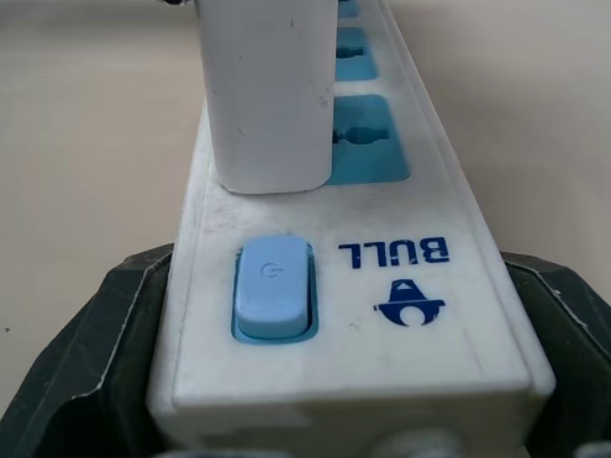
### How far back from the lens is the blue button located at x=270, y=288? Reply in plain English.
Looks like 68 millimetres.

### Give me the range from the camera to the power strip located at x=420, y=290. Reply in plain English.
Maybe 72 millimetres.

### Estimate the camera's range to the white charger located at x=268, y=56. Reply in plain English.
72 millimetres, roughly.

### Distance of pixel x=196, y=268 from camera < 60 millimetres?
No.

### When you look at this picture and think about how far things are from the camera, which would you say is nearer, pixel x=231, y=196 or pixel x=283, y=337? Reply in plain English.
Looks like pixel x=283, y=337.

### Estimate depth: pixel x=299, y=403. Reply in plain English.
63 millimetres.

### I want to know how far pixel x=267, y=96 is from the camera. Reply in plain English.
It's 77 millimetres away.

